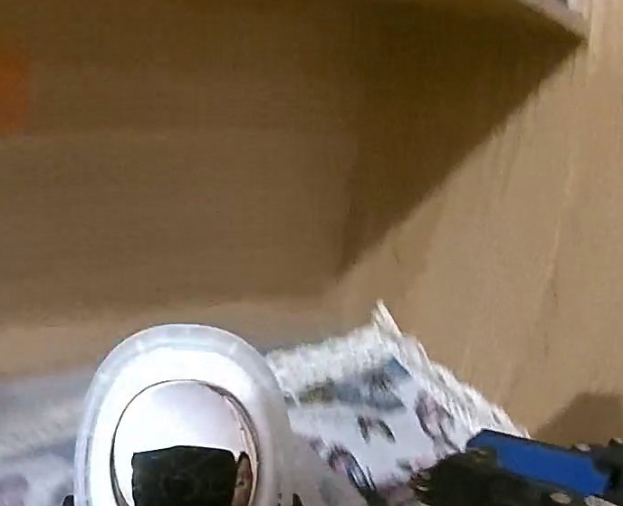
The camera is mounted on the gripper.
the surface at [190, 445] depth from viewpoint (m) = 0.09
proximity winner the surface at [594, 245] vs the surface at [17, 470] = surface at [17, 470]
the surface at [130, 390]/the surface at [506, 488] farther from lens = surface at [506, 488]
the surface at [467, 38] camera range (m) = 0.44
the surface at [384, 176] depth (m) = 0.53
